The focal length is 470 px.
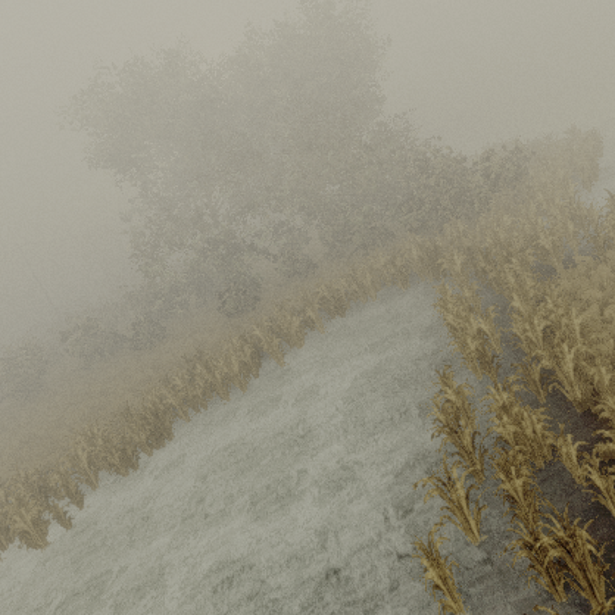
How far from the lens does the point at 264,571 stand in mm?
10717

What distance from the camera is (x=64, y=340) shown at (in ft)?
110

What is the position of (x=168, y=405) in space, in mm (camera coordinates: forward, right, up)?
(20178, -5705, -3867)

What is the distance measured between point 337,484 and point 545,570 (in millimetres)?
5568

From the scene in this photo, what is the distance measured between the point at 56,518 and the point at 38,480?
7.86ft

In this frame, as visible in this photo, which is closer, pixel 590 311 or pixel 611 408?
pixel 611 408

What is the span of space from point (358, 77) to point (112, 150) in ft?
54.5

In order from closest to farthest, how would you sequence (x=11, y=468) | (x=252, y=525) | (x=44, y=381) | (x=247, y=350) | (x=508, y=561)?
(x=508, y=561) → (x=252, y=525) → (x=247, y=350) → (x=11, y=468) → (x=44, y=381)

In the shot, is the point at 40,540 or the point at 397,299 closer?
the point at 40,540

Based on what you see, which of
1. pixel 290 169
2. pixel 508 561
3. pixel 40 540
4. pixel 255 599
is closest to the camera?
pixel 508 561

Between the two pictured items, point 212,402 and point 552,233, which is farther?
point 212,402

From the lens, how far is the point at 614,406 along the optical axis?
8.63m

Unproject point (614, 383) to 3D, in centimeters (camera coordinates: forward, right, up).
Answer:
(939, 607, -144)

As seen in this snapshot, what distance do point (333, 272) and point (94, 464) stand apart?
15.9m

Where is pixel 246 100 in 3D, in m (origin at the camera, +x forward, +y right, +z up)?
(30.79, -4.17, 14.23)

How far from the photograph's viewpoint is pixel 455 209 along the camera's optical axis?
24019mm

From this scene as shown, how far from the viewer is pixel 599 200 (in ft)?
67.7

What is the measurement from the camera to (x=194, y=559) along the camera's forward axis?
39.7ft

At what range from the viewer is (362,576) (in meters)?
9.40

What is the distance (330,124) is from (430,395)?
728 inches

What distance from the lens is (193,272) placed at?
34015 millimetres

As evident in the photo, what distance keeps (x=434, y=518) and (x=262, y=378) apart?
437 inches
